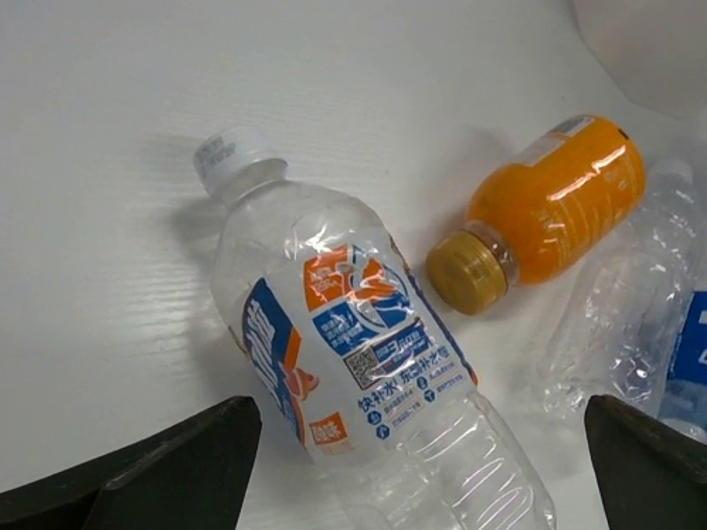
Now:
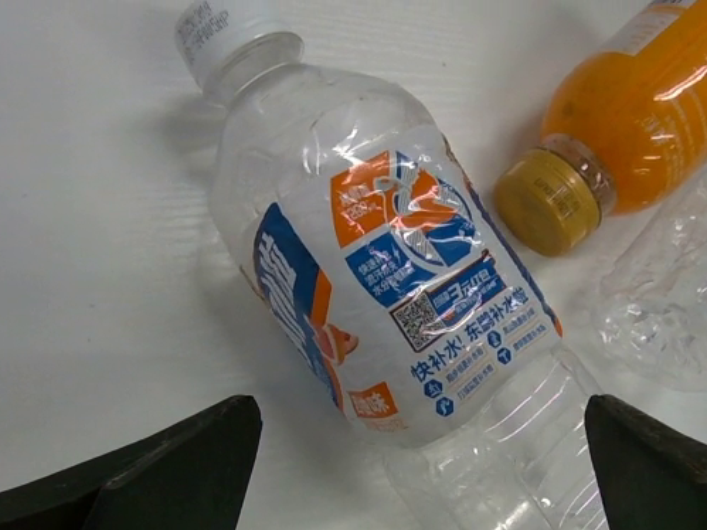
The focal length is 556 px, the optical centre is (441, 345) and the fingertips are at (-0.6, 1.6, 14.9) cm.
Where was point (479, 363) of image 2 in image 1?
[410, 400]
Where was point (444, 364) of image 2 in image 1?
[383, 399]
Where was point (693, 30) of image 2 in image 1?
[574, 152]
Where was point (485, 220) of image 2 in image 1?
[418, 295]
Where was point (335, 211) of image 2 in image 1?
[306, 285]
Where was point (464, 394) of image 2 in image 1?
[397, 423]
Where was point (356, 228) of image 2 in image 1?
[321, 297]
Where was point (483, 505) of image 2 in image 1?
[412, 514]
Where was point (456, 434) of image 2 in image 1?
[391, 454]
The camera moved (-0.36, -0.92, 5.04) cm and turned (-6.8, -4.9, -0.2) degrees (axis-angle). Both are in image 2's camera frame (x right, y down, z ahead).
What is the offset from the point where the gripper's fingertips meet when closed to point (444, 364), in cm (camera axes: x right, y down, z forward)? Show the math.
In image 1: (383, 399)
Lens distortion: small
With the camera's turn undone = (383, 399) rotated by (6.8, 4.9, 0.2) degrees = (431, 333)
Parallax in y = 333 − 364 = -31 px
Pixels from centre = 333 − 345 = -12 px
Depth = (focal length × move down − pixels from centre × move ahead) / parallax = (556 × (-0.92) − (-12) × 5.04) / (-31) = (-511.52 − (-60.48)) / (-31) = -451.04 / (-31) = 14.5 cm
Right of the camera = (x − centre x) × depth / focal length = (444 − 441) × 14.5 / 556 = 0.1 cm
Down from the camera = (y − centre y) × depth / focal length = (364 − 345) × 14.5 / 556 = 0.5 cm
From the fingertips = (right, down, depth) − fingertips = (0.1, 0.5, 14.5) − (-0.6, 1.6, 14.9) = (0.7, -1.1, -0.4) cm
Between the fingers? maybe
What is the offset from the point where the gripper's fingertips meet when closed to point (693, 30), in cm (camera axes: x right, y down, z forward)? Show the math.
In image 1: (574, 152)
Lens distortion: small
With the camera's turn undone = (574, 152) rotated by (6.8, 4.9, 0.2) degrees = (635, 69)
Parallax in x = 635 − 693 = -58 px
Pixels from centre = 635 − 441 = 194 px
Depth = (focal length × move right − pixels from centre × move ahead) / parallax = (556 × (-0.36) − 194 × 5.04) / (-58) = (-200.16 − 977.76) / (-58) = -1177.92 / (-58) = 20.3 cm
Right of the camera ≈ 9.3 cm
Down from the camera ≈ -11.7 cm
From the fingertips = (right, down, depth) − fingertips = (9.3, -11.7, 20.3) − (-0.6, 1.6, 14.9) = (9.9, -13.3, 5.4) cm
Between the fingers? no
